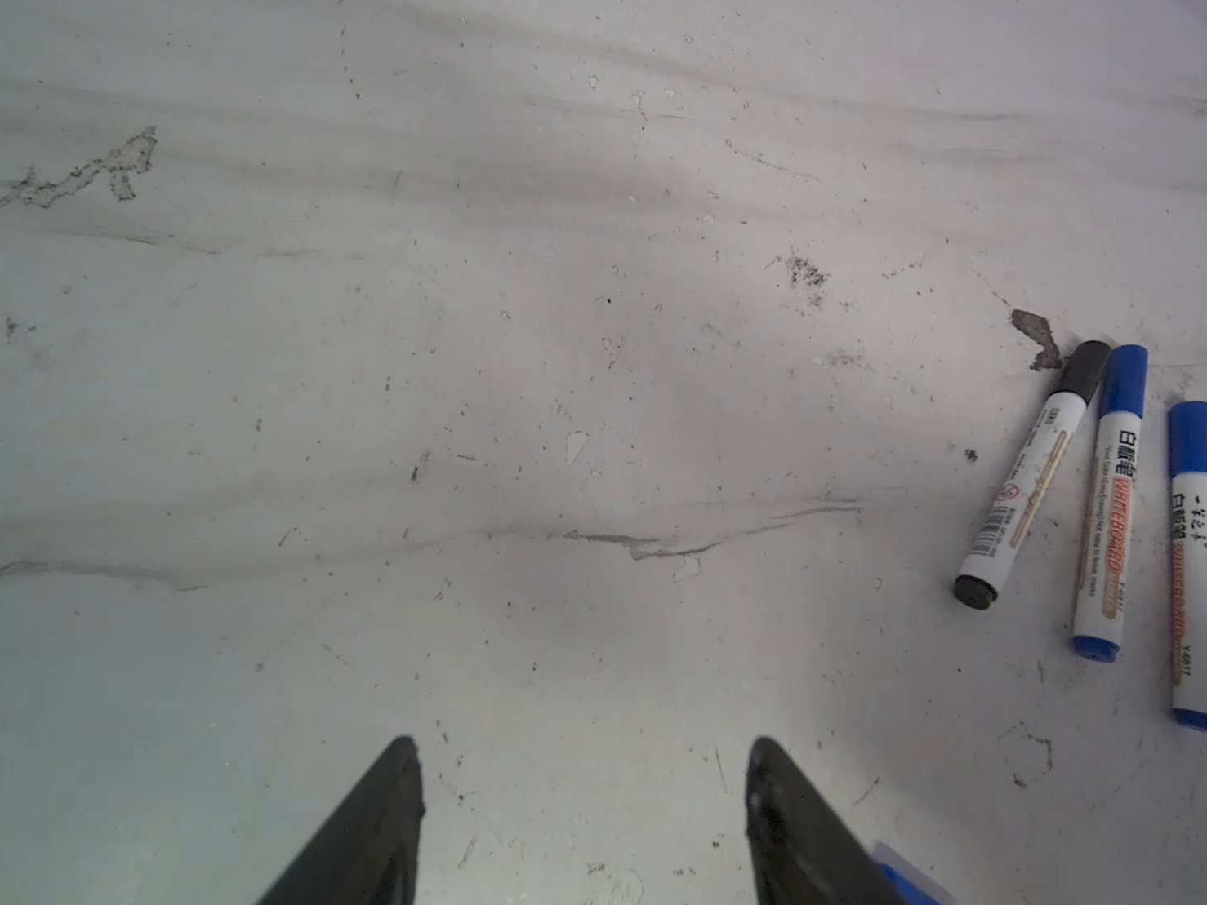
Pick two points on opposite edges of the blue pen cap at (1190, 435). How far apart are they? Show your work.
Actual span ≈ 3.2 cm
Endpoints: (1189, 401), (1193, 471)
Apparent span = √((1193 - 1189)² + (471 - 401)²) = 70 px
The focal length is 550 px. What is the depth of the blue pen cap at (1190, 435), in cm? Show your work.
Distance from the camera = focal length × actual span / apparent span = 550 × 3.2 / 70 = 25.1 cm
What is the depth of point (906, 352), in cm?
23.4
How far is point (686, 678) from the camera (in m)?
0.183
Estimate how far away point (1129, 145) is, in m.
0.302
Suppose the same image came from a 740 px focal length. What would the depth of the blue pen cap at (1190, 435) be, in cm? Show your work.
Distance from the camera = focal length × actual span / apparent span = 740 × 3.2 / 70 = 33.8 cm
